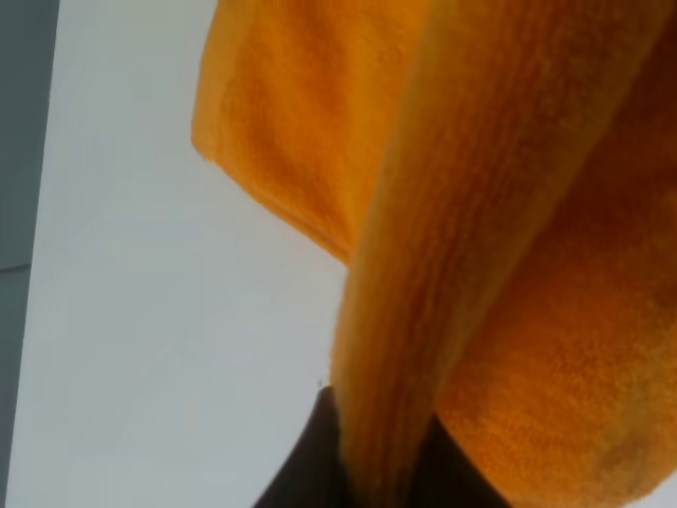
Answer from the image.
farther item, pixel (x=117, y=352) vs pixel (x=319, y=293): Pixel (x=117, y=352).
camera-nearest of pixel (x=207, y=300) and pixel (x=42, y=278): Pixel (x=207, y=300).
distance from camera to pixel (x=242, y=201): 255 mm.
pixel (x=254, y=456) / pixel (x=319, y=293) distance: 85 mm.
range to pixel (x=254, y=456): 277 mm.
